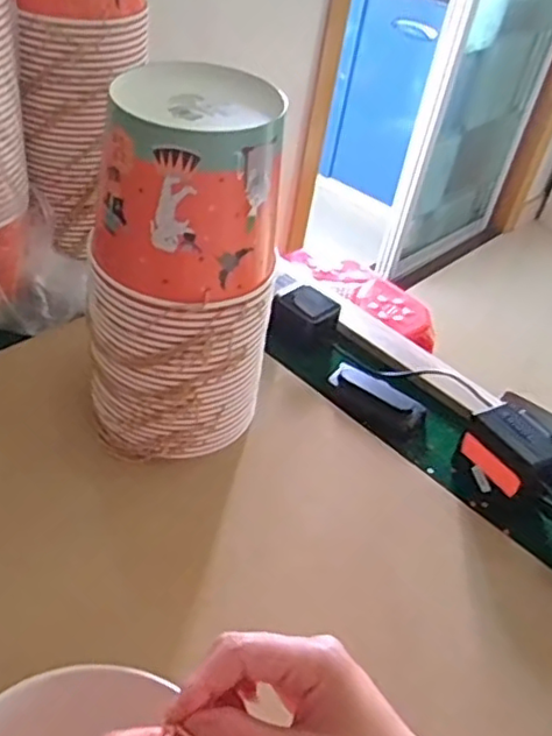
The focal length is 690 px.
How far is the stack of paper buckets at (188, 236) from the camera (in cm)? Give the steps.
Edges: (199, 62), (165, 459)
Physical size ~ 34.2 cm
Size in the image = sqrt((199 - 165)**2 + (459 - 62)**2) = 398 px
Depth = focal length * physical size / size in the image = 690 * 34.2 / 398 = 59.3 cm
